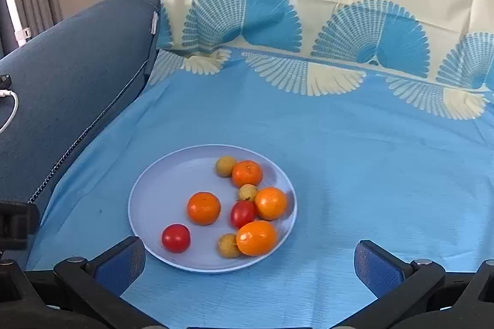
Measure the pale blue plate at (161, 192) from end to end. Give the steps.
Actual span ≈ 19.1 cm
Endpoints: (128, 214), (296, 203)
Span in pixels = sqrt((296 - 128)^2 + (214 - 203)^2) = 168 px
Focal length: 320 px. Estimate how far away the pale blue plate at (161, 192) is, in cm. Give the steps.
Depth = focal length * actual span / span in pixels = 320 * 19.1 / 168 = 36.4 cm
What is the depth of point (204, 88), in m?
0.579
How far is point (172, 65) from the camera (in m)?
0.638
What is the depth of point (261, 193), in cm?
36.3
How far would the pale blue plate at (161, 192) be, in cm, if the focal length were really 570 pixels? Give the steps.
Depth = focal length * actual span / span in pixels = 570 * 19.1 / 168 = 64.8 cm
